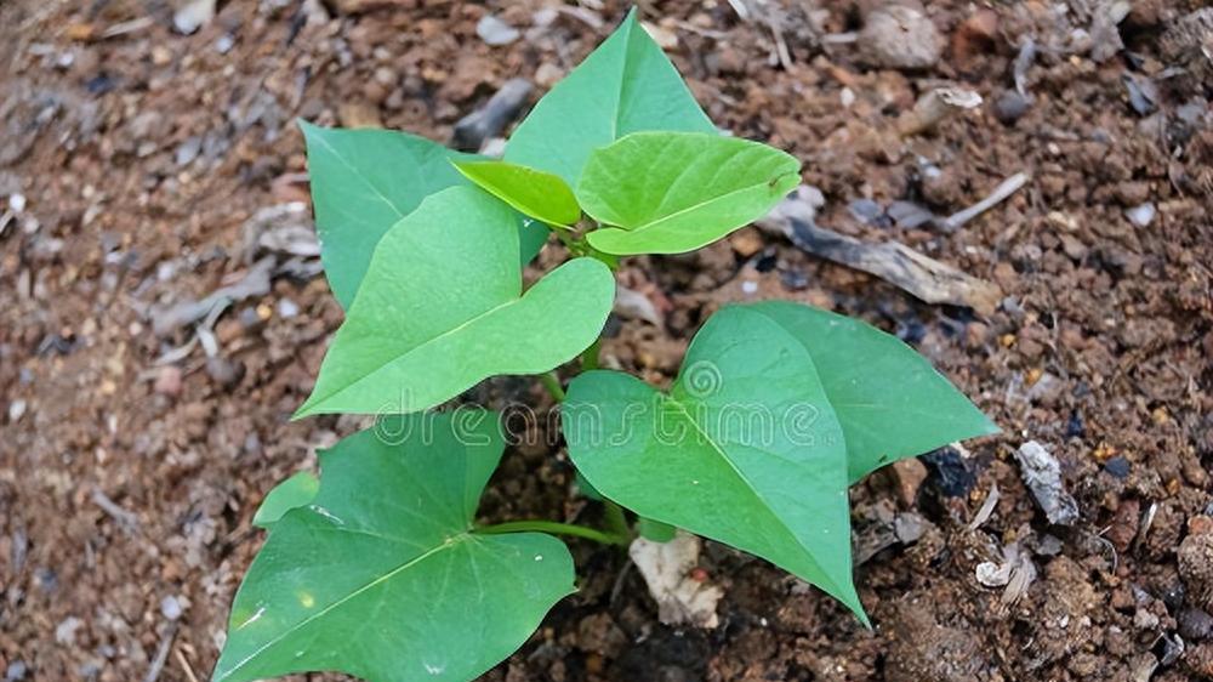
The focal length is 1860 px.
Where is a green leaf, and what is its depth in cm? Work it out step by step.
Location: (455, 311)
Endpoints: (295, 415), (601, 262)
Span in the image = √((601 − 295)² + (415 − 262)²) = 342 px
True span ≈ 7.9 cm
Depth = focal length × true span / span in the image = 1860 × 7.9 / 342 = 43.0 cm
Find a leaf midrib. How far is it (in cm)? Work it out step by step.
Location: (347, 598)
Endpoints: (218, 678), (468, 530)
Span in the image = √((468 − 218)² + (678 − 530)²) = 291 px
True span ≈ 7.7 cm
Depth = focal length × true span / span in the image = 1860 × 7.7 / 291 = 49.2 cm
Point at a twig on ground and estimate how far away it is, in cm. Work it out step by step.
Location: (880, 256)
Endpoints: (770, 212), (996, 307)
Span in the image = √((996 − 770)² + (307 − 212)²) = 245 px
True span ≈ 7.5 cm
Depth = focal length × true span / span in the image = 1860 × 7.5 / 245 = 56.9 cm
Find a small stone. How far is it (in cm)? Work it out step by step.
Location: (1047, 483)
Endpoints: (1024, 443), (1069, 524)
Span in the image = √((1069 − 1024)² + (524 − 443)²) = 93 px
True span ≈ 2.6 cm
Depth = focal length × true span / span in the image = 1860 × 2.6 / 93 = 52.0 cm
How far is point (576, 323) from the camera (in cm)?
43.1
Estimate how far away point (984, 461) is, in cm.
53.4
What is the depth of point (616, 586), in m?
0.535
